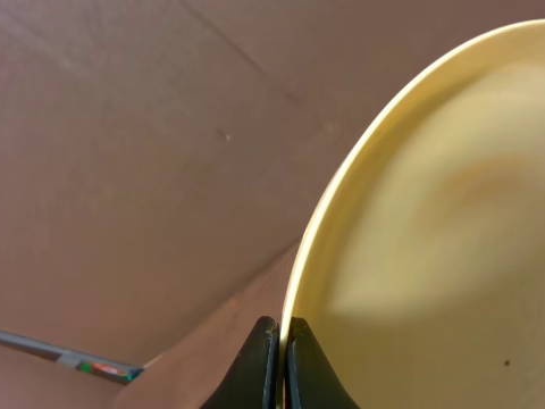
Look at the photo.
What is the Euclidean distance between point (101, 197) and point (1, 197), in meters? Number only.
0.141
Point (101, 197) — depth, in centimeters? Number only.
56.4
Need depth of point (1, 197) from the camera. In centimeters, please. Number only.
54.9
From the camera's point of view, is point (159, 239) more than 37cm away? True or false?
True
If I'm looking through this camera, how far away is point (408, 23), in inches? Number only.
17.8
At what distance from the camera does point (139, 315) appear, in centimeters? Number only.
75.0
